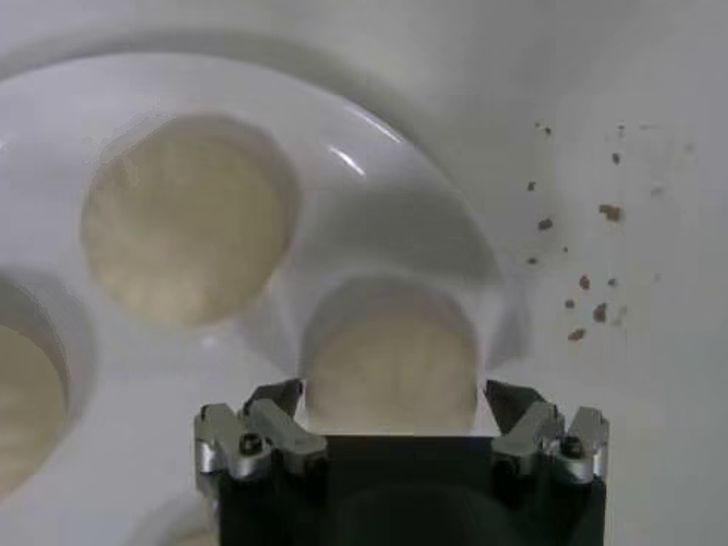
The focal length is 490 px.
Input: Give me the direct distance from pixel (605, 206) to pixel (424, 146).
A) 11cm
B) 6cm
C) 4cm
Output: A
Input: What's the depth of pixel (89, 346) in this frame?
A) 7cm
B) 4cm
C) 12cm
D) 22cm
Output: D
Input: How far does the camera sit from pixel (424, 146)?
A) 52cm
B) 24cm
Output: B
